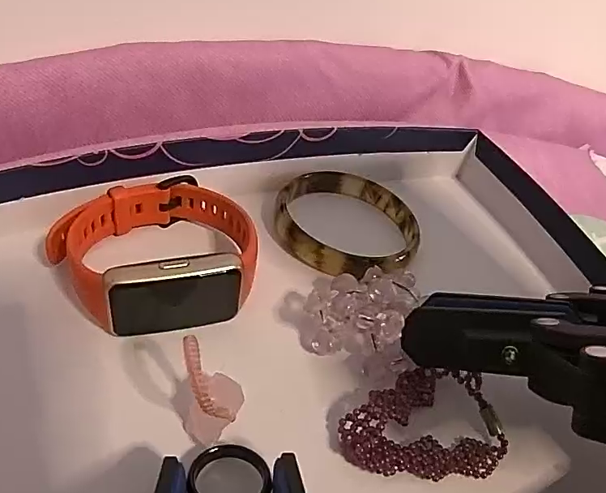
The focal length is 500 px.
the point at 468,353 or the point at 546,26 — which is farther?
the point at 546,26

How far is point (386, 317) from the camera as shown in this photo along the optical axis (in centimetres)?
16.6

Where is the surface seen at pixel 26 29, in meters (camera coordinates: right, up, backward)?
(-0.129, 0.116, -0.205)

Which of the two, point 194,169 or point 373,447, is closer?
point 373,447

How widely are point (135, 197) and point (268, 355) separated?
0.254 ft

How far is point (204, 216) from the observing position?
0.621 feet

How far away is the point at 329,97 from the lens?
28.3cm

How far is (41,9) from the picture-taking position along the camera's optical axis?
203 mm

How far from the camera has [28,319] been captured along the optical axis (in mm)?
145

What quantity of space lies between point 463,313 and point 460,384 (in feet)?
0.120

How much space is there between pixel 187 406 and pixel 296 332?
46 millimetres

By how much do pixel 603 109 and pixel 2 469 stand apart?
0.528 meters

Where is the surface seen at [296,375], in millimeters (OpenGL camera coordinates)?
(-2, -40, -151)

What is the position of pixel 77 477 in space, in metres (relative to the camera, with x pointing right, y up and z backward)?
(-0.059, -0.060, -0.111)

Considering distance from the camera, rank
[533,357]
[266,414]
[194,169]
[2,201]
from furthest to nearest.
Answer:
1. [194,169]
2. [2,201]
3. [266,414]
4. [533,357]

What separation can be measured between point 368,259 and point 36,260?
0.400 feet

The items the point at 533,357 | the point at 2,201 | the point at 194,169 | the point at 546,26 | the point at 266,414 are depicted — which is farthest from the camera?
the point at 546,26

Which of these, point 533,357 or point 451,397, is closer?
point 533,357

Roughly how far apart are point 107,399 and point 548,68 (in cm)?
42.2

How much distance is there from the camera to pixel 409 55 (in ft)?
1.003

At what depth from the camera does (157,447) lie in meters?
0.123

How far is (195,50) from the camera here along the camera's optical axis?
24.5 cm

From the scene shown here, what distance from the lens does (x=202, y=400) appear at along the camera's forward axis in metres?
0.133
